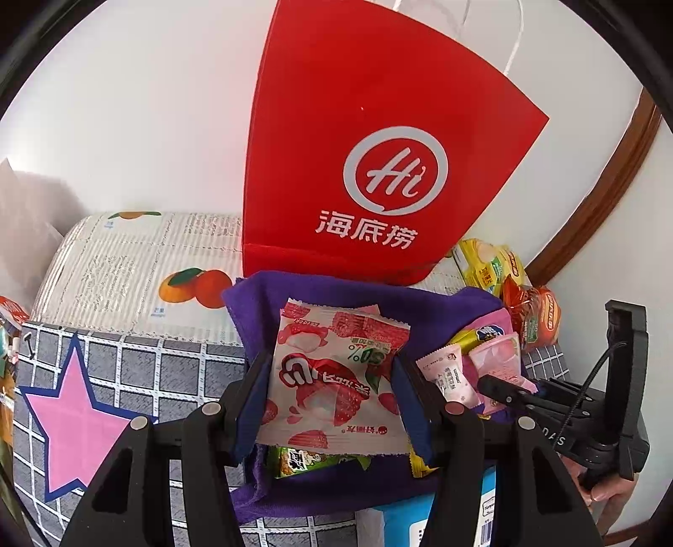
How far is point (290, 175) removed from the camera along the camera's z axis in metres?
0.177

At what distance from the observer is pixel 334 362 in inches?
4.34

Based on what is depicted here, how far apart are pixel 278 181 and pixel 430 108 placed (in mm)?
123

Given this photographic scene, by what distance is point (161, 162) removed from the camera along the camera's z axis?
235 mm

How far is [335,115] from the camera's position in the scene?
0.138 m

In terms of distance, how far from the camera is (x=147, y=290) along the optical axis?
0.225 meters

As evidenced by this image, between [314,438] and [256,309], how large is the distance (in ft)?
0.457

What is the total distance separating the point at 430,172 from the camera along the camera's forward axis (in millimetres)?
178

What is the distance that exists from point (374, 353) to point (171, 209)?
0.329m

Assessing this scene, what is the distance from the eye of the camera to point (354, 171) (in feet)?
0.579

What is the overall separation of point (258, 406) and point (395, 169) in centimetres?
17.7

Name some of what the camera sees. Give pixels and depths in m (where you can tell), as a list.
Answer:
- purple cloth-lined bin [260,302]: 0.222 m
- pink star [71,404]

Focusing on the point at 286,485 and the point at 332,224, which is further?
the point at 332,224

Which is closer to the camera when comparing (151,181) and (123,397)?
(123,397)

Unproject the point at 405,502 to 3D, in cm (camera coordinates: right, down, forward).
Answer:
(5.5, 15.8, 14.2)

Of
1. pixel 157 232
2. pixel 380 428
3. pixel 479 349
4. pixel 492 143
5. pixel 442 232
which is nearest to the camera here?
pixel 380 428

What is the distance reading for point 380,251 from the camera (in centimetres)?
25.7

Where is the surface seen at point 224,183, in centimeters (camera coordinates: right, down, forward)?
(-13.5, -13.6, 28.4)
